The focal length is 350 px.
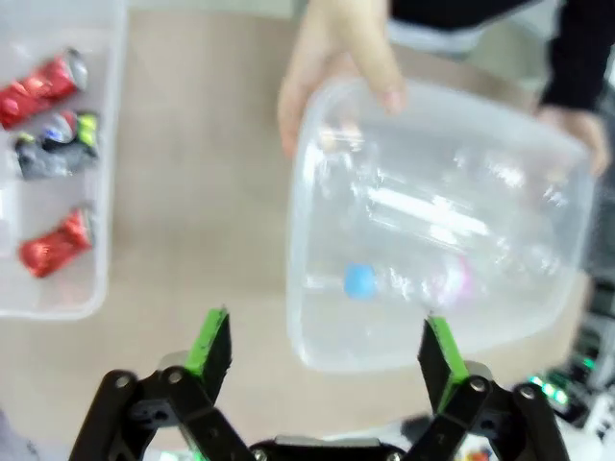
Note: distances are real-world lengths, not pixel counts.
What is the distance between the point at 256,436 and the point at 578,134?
58.8 cm

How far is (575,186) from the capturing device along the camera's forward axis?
300 millimetres

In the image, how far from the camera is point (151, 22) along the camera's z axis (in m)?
0.328

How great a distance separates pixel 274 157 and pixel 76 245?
24.6 centimetres

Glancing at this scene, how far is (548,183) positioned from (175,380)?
14.90 inches

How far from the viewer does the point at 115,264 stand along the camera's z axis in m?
0.366

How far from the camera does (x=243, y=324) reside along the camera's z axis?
0.422 meters

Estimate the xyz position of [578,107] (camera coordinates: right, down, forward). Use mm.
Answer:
(311, -148, 294)

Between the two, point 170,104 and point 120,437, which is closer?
point 120,437

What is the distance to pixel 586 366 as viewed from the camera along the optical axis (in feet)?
4.241

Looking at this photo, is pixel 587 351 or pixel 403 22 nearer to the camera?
pixel 403 22

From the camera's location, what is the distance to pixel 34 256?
0.951 feet

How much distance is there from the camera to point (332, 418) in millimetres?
491

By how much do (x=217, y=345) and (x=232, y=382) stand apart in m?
0.359

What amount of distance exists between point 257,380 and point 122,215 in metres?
0.275

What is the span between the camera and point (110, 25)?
314mm

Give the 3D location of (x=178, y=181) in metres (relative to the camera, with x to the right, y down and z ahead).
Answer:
(-0.146, -0.062, 0.372)

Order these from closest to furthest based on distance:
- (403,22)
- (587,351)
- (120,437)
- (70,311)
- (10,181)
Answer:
(120,437), (70,311), (10,181), (403,22), (587,351)

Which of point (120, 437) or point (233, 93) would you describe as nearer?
point (120, 437)

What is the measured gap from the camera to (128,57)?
32.9cm

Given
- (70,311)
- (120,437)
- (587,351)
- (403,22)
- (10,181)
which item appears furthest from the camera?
(587,351)

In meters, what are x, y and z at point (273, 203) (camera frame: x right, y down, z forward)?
(-0.040, -0.038, 0.407)

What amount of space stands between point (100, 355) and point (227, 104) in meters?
0.351
